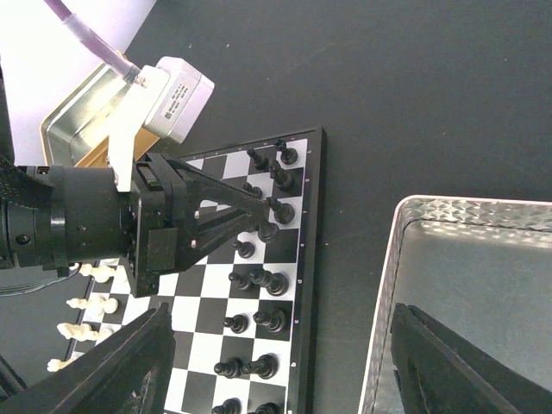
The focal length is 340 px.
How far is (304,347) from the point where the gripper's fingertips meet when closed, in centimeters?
17.8

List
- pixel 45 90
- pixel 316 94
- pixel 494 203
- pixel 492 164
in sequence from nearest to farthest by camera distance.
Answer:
1. pixel 494 203
2. pixel 492 164
3. pixel 316 94
4. pixel 45 90

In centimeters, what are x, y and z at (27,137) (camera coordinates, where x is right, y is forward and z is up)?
(-44.7, 60.8, 12.8)

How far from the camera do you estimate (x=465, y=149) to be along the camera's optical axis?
278 millimetres

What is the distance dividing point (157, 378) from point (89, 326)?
1.151 feet

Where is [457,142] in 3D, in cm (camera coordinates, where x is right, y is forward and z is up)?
(15.7, 28.3, 5.5)

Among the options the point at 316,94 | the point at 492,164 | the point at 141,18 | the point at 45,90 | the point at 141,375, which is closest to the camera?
the point at 141,375

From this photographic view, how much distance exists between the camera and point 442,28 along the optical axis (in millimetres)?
337

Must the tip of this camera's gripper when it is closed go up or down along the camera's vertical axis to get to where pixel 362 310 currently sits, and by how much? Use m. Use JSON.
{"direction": "down", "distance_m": 0.046}

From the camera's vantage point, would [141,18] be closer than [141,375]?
No

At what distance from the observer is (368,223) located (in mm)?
290

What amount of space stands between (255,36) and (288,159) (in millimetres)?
248

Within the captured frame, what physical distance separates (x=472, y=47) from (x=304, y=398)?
13.40 inches

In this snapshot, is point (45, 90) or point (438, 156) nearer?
point (438, 156)

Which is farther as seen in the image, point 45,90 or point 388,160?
point 45,90

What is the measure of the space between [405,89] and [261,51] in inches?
8.50

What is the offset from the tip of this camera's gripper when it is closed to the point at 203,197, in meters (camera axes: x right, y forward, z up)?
(-0.046, 0.118, 0.040)

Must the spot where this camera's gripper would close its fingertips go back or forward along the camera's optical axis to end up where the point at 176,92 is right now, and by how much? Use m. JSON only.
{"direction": "forward", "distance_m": 0.084}

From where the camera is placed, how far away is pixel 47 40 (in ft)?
2.00

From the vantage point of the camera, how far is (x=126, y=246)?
20.1 cm

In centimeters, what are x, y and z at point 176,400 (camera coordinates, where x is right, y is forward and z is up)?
(-2.4, 8.2, -4.7)

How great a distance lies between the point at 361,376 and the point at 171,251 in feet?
0.54

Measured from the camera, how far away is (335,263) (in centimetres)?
28.9

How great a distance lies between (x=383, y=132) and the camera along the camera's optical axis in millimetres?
319

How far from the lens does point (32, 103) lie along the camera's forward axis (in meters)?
0.61

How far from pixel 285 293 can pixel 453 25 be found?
1.015 feet

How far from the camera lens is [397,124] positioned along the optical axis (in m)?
0.32
